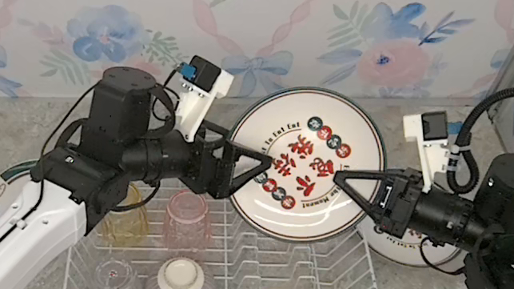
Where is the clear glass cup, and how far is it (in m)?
(113, 274), 0.861 m
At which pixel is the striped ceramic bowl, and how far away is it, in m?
(181, 278), 0.893 m
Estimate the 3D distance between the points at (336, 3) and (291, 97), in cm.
46.3
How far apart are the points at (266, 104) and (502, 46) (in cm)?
70.2
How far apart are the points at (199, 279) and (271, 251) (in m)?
0.17
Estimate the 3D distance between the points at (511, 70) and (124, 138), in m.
0.93
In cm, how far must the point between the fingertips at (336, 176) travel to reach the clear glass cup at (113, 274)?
34.4
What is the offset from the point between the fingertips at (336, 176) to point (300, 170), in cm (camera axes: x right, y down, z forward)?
-4.5, -0.8, -0.3
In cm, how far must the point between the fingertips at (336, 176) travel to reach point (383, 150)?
6.7
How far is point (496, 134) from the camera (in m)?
1.24
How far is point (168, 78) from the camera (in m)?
0.67
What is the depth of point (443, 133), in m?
0.68
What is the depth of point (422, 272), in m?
0.99
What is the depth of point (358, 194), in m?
0.74
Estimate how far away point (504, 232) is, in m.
0.62
